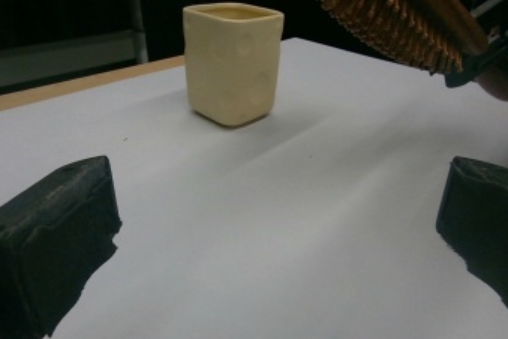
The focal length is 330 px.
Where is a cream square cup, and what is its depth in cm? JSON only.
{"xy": [233, 62], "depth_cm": 30.7}
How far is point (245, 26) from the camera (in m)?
0.29
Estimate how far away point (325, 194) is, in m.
0.28
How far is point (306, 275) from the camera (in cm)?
20.7
